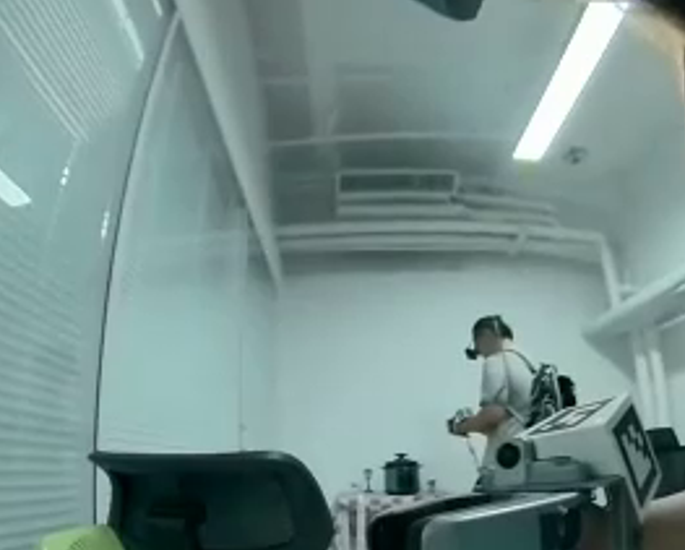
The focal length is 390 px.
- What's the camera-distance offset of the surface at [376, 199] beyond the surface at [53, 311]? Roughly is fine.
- Estimated 249 centimetres.
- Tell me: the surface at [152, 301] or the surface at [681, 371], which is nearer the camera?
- Looks like the surface at [152, 301].
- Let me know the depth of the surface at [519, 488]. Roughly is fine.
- Estimated at 22 centimetres.
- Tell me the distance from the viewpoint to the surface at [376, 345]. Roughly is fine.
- The depth is 301 centimetres.
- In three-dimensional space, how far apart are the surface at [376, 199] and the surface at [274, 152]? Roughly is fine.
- Straight line: 84 centimetres.
